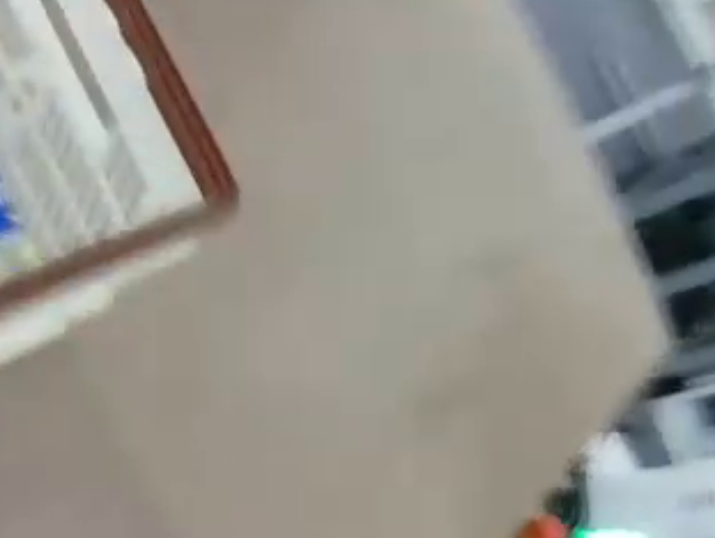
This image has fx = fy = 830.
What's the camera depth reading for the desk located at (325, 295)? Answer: In camera coordinates, the desk located at (325, 295) has a depth of 0.684 meters.
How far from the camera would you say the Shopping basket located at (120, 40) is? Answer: Measured from the camera, the Shopping basket located at (120, 40) is 0.373 meters away.
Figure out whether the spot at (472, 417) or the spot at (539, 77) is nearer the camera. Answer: Of the two, the spot at (539, 77) and the spot at (472, 417), the one nearest the camera is the spot at (472, 417).
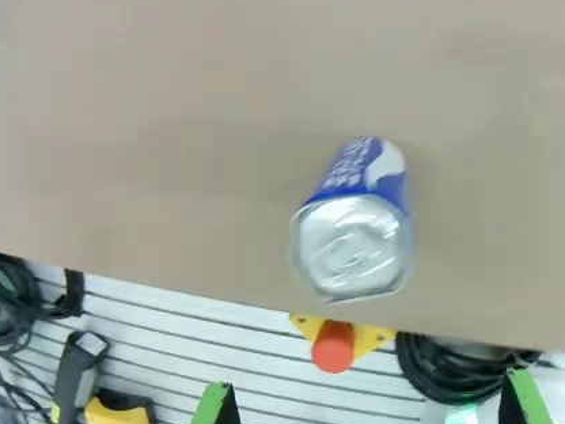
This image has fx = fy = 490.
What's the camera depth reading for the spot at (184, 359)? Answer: In camera coordinates, the spot at (184, 359) has a depth of 0.560 meters.
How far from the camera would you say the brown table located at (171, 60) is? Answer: Measured from the camera, the brown table located at (171, 60) is 0.325 meters away.
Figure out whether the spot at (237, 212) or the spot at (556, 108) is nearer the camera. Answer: Of the two, the spot at (556, 108) and the spot at (237, 212), the one nearest the camera is the spot at (556, 108).
